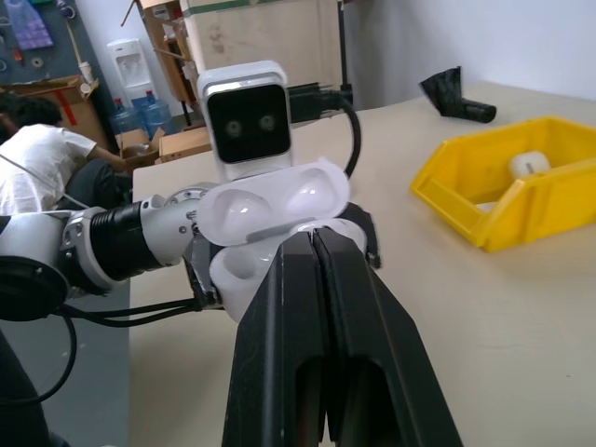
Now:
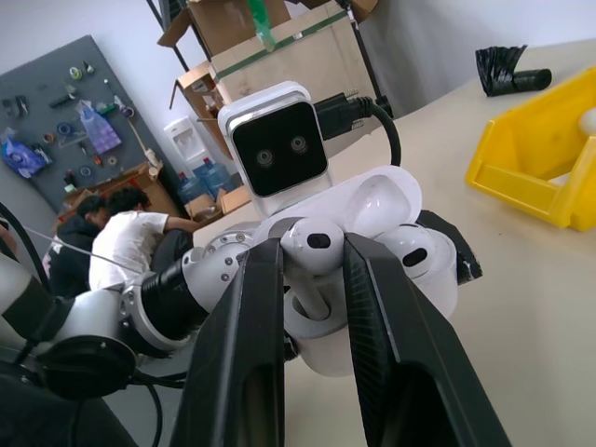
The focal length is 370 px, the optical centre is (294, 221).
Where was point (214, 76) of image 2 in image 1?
[185, 9]
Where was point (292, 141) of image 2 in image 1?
moved
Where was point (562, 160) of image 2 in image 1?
[488, 190]
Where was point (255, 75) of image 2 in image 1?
[229, 23]
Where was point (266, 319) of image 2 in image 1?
on the gripper
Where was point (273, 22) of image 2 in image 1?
out of view
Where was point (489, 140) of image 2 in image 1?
[438, 157]
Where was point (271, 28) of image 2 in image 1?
out of view
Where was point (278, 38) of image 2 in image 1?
out of view
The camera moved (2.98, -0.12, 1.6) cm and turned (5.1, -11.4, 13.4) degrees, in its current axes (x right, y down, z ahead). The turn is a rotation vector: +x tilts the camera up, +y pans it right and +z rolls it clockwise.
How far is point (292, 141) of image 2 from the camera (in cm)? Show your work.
Match in image 1: it moved, so can't triangulate
Estimated depth ≈ 18.3 cm
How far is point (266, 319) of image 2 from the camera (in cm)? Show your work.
Match in image 1: it moves with the camera, so can't triangulate
Estimated depth ≈ 6.4 cm
